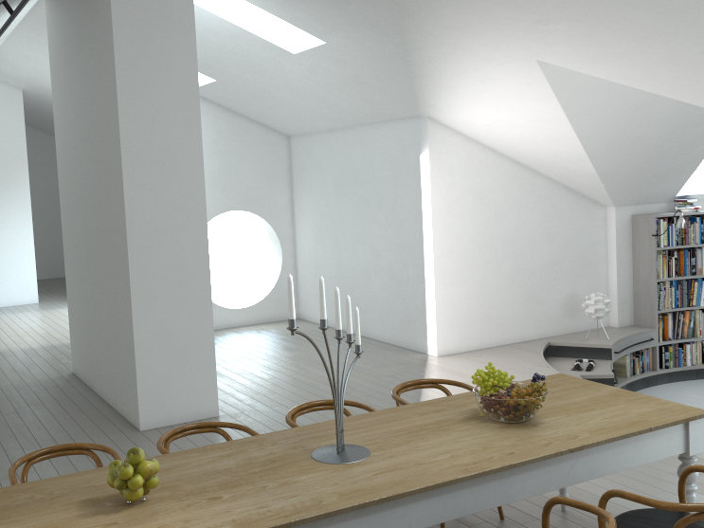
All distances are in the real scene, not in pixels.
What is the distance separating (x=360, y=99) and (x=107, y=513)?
21.7 ft

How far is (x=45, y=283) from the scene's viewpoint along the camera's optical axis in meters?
18.0

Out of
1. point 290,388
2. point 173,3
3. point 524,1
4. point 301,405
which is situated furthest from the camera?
point 290,388

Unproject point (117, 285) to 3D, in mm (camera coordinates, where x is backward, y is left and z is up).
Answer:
(-7199, 2037, -190)

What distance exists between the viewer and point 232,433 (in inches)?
267

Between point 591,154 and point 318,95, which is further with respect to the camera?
point 318,95

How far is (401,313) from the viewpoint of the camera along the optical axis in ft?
32.2

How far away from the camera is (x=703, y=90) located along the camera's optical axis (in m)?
6.35

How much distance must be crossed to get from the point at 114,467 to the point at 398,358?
612cm

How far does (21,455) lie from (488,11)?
4.87m

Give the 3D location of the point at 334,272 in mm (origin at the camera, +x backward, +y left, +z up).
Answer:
(-11091, 228, -111)

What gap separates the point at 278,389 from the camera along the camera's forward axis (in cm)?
815

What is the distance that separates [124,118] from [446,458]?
4.28 metres

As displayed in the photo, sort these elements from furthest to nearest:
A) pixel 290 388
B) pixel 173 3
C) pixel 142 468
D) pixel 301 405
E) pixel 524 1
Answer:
pixel 290 388 > pixel 173 3 > pixel 524 1 > pixel 301 405 > pixel 142 468

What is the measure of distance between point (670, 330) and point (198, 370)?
6138mm

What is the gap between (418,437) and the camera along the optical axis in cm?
397

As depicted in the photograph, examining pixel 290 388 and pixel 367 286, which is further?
pixel 367 286

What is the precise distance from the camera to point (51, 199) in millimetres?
18875

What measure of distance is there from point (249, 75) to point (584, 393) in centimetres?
615

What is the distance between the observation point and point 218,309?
37.8 ft

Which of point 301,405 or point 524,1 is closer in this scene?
point 301,405

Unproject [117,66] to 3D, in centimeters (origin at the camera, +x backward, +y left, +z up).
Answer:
(-664, 189, 159)

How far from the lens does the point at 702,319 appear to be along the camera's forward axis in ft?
34.6
